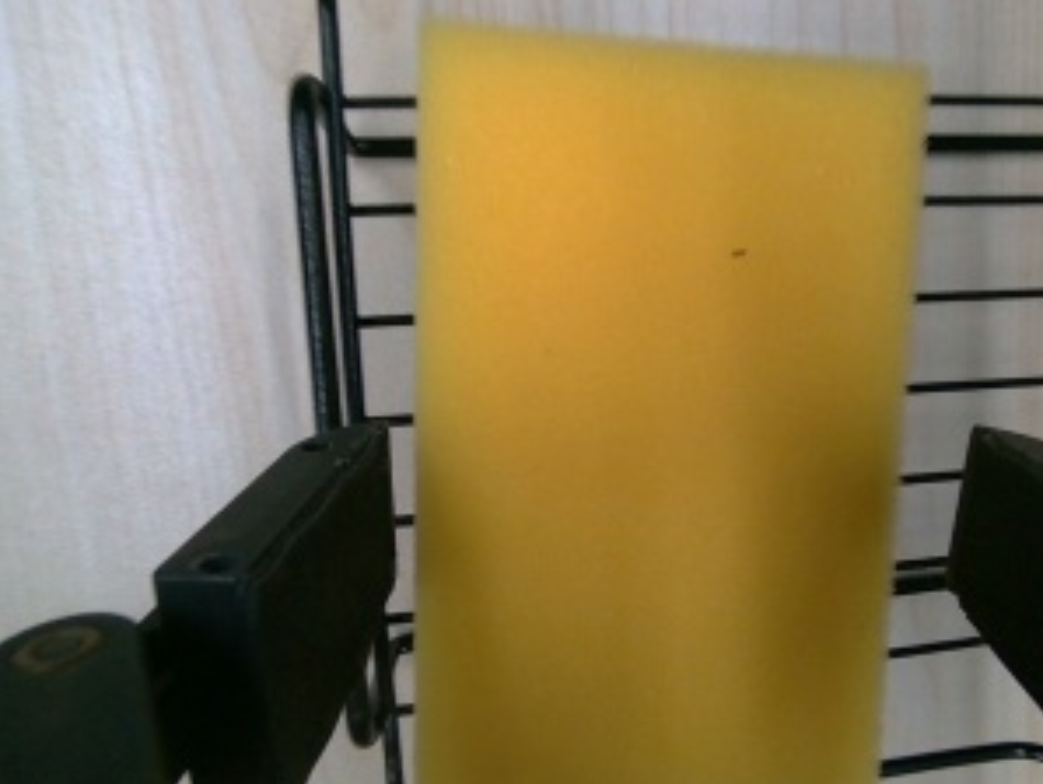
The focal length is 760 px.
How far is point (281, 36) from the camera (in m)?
0.153
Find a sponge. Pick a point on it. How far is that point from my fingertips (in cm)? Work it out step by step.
Where the fingertips would meet: pixel (657, 453), depth ≈ 11.2 cm
Sponge: pixel (663, 425), depth ≈ 10.4 cm
Ahead = object depth - fingertip depth = 10.4 - 11.2 = -0.8 cm
Right of the fingertips ≈ 0.0 cm
Down from the fingertips ≈ -0.4 cm
Distance = √(ahead² + right² + down²) = √((-0.8)² + 0.0² + (-0.4)²) = 0.9 cm
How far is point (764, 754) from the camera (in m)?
0.115
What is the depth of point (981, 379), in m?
0.189
